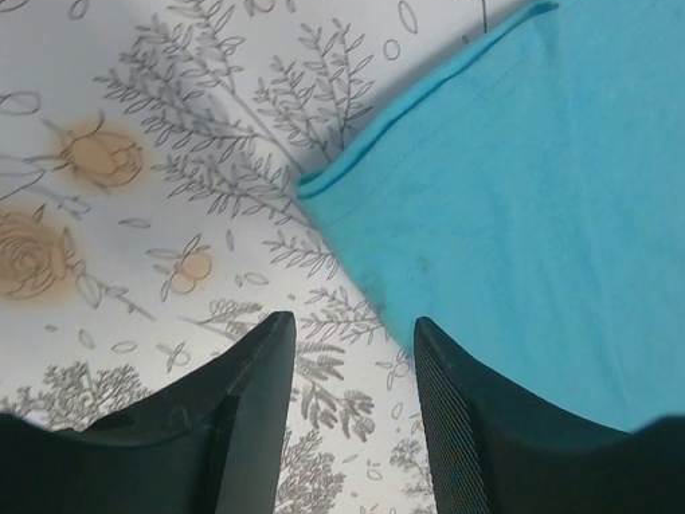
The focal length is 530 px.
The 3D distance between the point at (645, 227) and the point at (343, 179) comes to 17.7 cm.
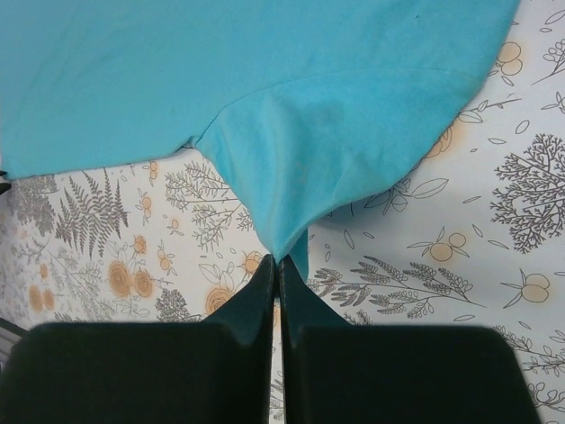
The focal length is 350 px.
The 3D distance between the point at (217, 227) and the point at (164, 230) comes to 6.7 cm.
